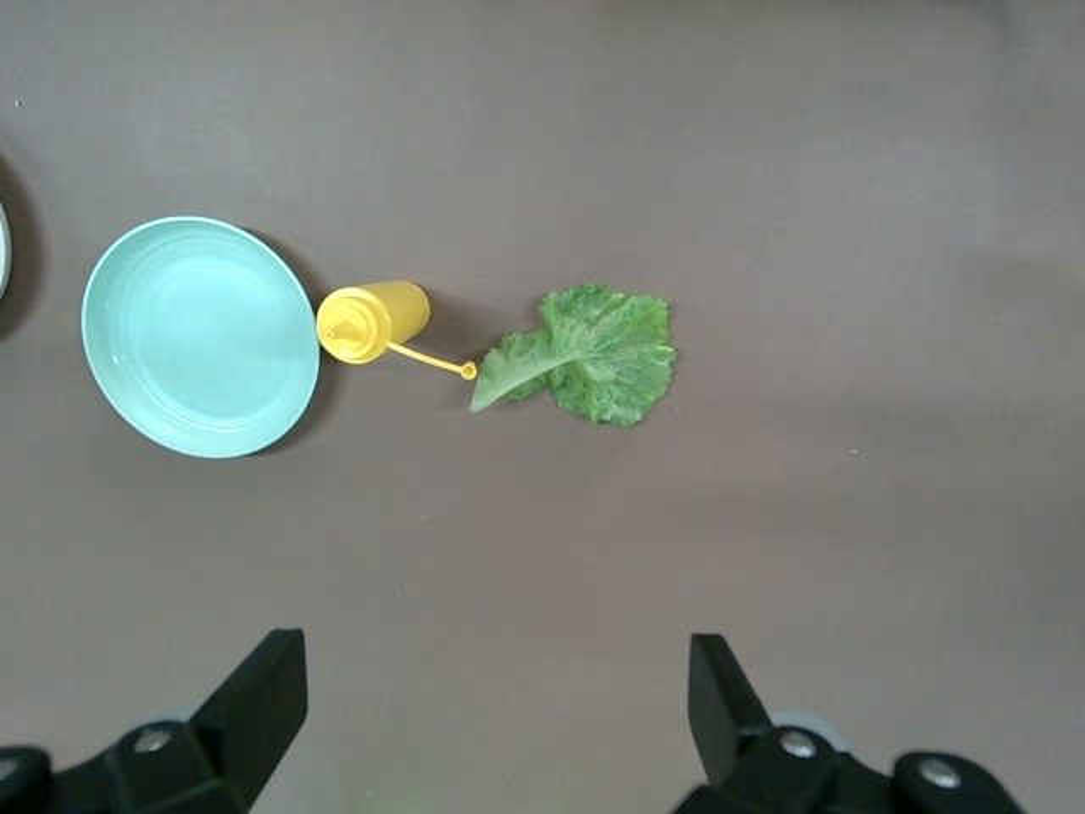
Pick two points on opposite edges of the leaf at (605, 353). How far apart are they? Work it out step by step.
Real span ≈ 14.3 cm
Edge pixels: (499, 344), (673, 360)
Span in pixels = √((673 - 499)² + (360 - 344)²) = 175 px
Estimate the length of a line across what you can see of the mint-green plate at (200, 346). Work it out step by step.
Real span ≈ 19.7 cm
Edge pixels: (200, 217), (200, 455)
Span in pixels = 455 - 217 = 238 px
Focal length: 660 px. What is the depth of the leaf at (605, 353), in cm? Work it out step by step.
Distance = focal length · real span / span in pixels = 660 · 14.3 / 175 = 53.9 cm
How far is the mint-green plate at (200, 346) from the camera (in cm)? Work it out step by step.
Distance = focal length · real span / span in pixels = 660 · 19.7 / 238 = 54.6 cm
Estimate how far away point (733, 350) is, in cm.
54.5
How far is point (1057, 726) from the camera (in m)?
0.62
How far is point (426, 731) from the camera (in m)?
0.65
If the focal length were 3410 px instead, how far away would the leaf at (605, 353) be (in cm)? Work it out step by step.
Distance = focal length · real span / span in pixels = 3410 · 14.3 / 175 = 278.6 cm
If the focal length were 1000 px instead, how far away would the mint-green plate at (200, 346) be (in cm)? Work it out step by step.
Distance = focal length · real span / span in pixels = 1000 · 19.7 / 238 = 82.8 cm
